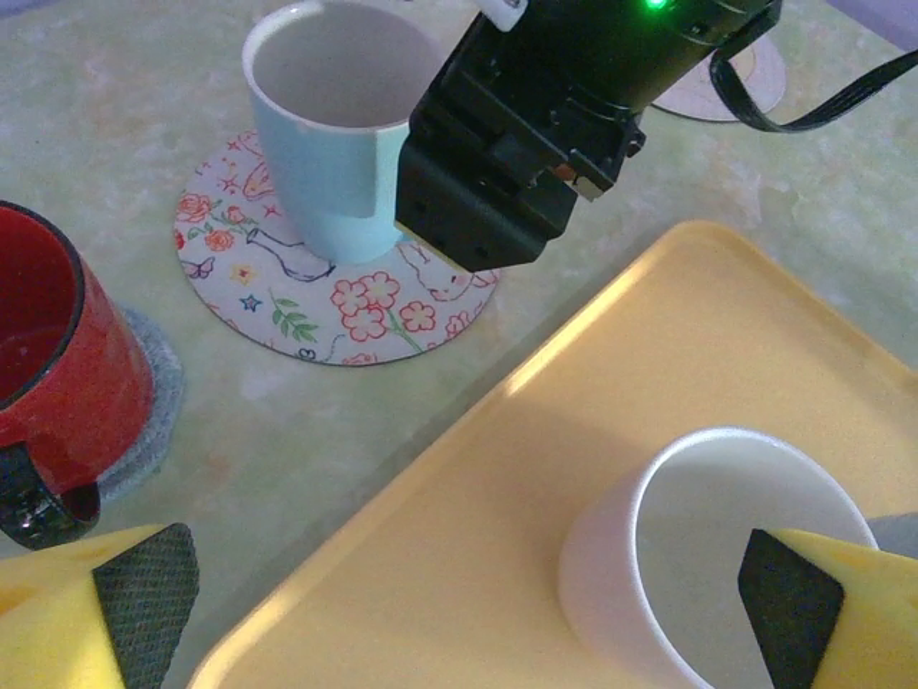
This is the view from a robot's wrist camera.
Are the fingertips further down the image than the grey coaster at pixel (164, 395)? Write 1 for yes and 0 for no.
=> 1
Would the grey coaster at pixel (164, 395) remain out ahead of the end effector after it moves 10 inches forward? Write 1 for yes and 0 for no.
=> 0
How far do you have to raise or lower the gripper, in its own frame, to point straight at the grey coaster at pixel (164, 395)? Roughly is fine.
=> Down 3 inches
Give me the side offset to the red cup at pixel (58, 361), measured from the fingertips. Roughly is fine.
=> Left 5 inches
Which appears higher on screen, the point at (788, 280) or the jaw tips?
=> The point at (788, 280)
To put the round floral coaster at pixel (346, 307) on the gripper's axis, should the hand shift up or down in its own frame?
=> Down
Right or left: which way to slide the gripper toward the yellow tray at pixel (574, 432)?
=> Right
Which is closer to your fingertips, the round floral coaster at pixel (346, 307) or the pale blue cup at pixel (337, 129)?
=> The pale blue cup
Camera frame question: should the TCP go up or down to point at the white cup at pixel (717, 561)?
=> Down
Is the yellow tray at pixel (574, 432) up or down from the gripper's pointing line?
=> Down
